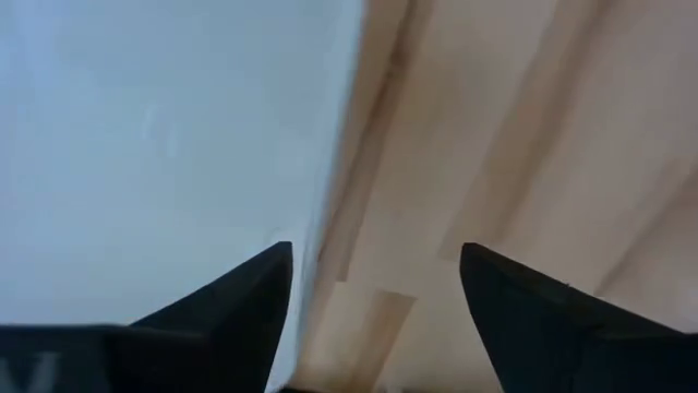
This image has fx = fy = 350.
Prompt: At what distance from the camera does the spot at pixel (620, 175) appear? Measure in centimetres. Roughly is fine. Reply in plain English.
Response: From the lens, the spot at pixel (620, 175) is about 16 centimetres away.

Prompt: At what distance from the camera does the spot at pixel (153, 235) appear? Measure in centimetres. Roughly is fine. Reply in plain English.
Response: From the lens, the spot at pixel (153, 235) is about 17 centimetres away.

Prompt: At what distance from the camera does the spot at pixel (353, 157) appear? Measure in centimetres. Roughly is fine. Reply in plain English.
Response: From the lens, the spot at pixel (353, 157) is about 15 centimetres away.

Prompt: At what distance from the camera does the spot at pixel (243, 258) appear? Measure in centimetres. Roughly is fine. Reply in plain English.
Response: From the lens, the spot at pixel (243, 258) is about 18 centimetres away.

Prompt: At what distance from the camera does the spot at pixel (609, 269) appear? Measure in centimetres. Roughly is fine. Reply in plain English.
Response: From the lens, the spot at pixel (609, 269) is about 18 centimetres away.

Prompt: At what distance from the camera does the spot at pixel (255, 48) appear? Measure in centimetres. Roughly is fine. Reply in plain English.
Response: From the lens, the spot at pixel (255, 48) is about 13 centimetres away.

